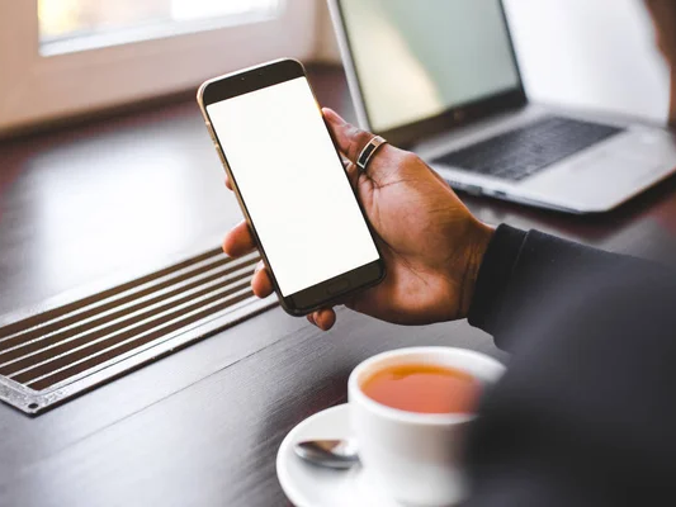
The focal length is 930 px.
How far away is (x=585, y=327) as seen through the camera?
1.13 feet

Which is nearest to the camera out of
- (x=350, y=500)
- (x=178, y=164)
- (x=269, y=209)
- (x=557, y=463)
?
(x=557, y=463)

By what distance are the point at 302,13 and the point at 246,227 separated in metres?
1.09

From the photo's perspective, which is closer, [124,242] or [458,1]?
[124,242]

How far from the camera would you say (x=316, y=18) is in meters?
1.84

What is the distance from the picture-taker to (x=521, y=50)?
165cm

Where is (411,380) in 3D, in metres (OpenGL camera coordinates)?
(0.05, -0.08, -0.59)

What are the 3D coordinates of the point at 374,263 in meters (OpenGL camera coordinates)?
(0.03, -0.01, -0.83)

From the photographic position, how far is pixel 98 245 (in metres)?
1.02

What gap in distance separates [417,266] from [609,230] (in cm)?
30

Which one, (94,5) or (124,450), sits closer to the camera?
(124,450)

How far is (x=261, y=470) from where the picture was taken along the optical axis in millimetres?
630

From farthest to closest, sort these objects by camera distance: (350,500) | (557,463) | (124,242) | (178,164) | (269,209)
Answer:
(178,164)
(124,242)
(269,209)
(350,500)
(557,463)

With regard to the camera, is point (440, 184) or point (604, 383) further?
point (440, 184)

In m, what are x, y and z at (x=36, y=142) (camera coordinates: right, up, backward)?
(-0.44, 0.16, -1.34)

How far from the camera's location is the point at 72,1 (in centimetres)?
142

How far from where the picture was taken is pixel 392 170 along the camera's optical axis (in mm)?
868

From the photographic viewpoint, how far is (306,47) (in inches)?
72.6

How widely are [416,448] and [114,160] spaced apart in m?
0.87

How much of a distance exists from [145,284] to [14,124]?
1.77 ft

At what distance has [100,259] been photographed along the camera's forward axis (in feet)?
3.23

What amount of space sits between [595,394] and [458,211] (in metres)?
0.54

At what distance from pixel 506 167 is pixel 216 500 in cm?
73
